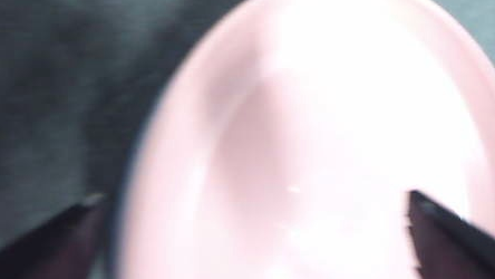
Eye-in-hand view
approach-axis distance from the fingertips to the pink plate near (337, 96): 99 mm
sideways move to the pink plate: 35 mm to the right
